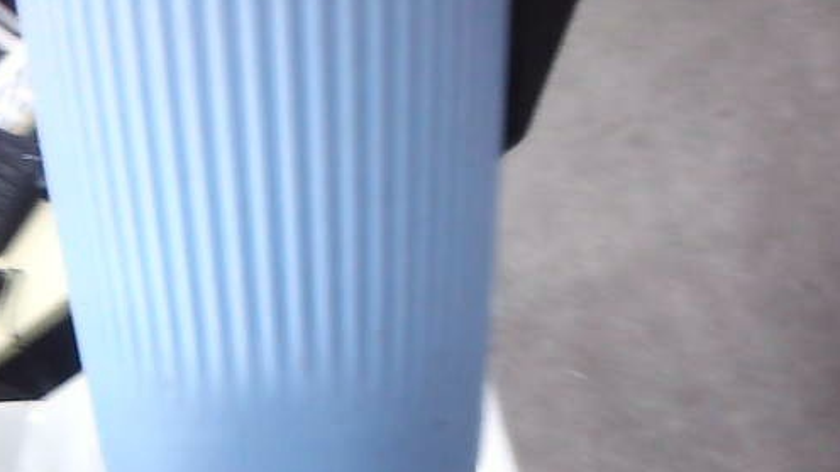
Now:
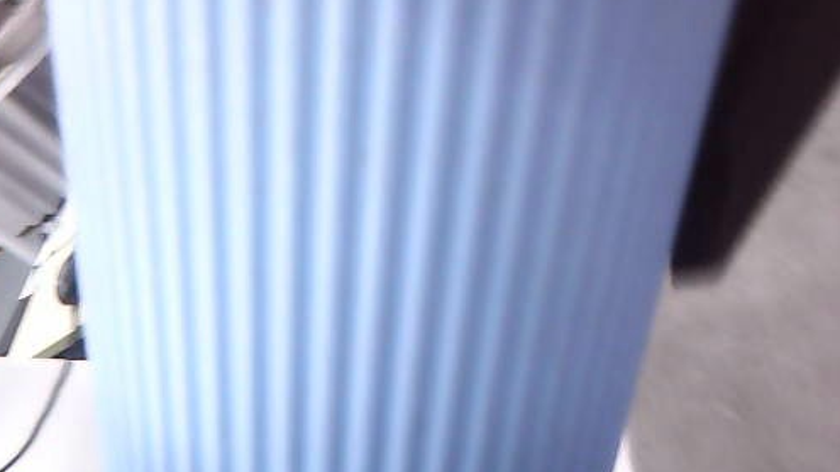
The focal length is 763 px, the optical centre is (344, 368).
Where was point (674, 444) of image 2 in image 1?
[538, 408]
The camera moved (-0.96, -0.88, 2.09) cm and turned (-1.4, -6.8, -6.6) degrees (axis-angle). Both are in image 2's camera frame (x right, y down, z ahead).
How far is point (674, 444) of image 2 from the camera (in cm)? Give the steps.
In image 1: (538, 408)
Lens distortion: small
With the camera's turn undone = (538, 408) rotated by (1.4, 6.8, 6.6) degrees = (632, 419)
Shift in x = 632 - 674 = -42 px
Pixels from centre = 632 - 344 = 288 px
Depth = (focal length * move right - pixels from centre * move ahead) / shift = (763 * (-0.96) - 288 * 2.09) / (-42) = (-732.48 - 601.92) / (-42) = -1334.4 / (-42) = 31.8 cm
